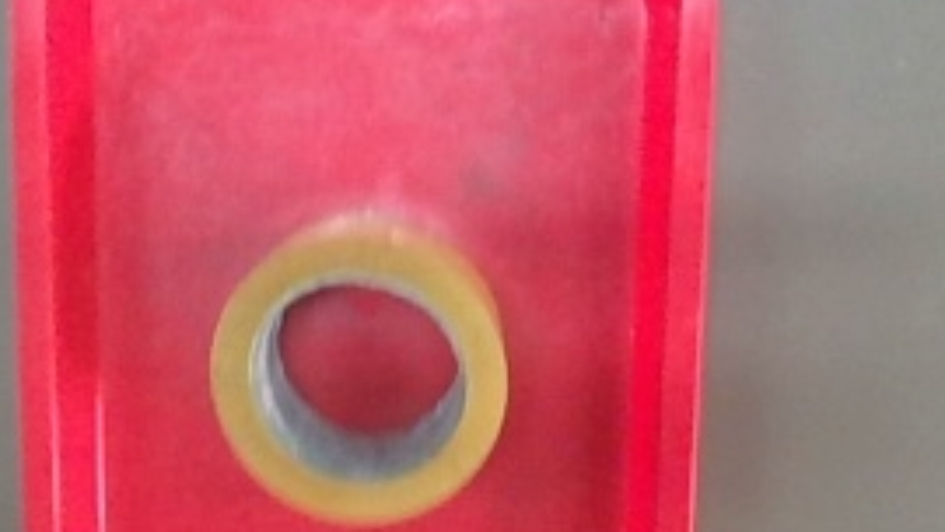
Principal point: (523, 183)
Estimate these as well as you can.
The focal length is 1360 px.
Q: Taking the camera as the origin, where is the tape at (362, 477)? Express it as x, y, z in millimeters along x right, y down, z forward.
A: (-61, 112, 516)
